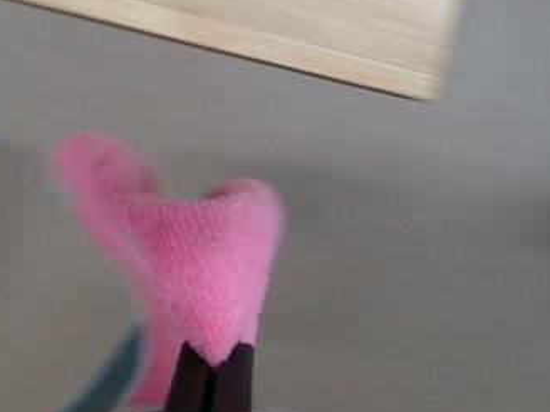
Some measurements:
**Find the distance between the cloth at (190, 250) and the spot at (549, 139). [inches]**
18.1in

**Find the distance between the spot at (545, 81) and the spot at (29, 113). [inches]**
15.7in

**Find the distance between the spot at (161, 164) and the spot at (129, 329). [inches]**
4.7in

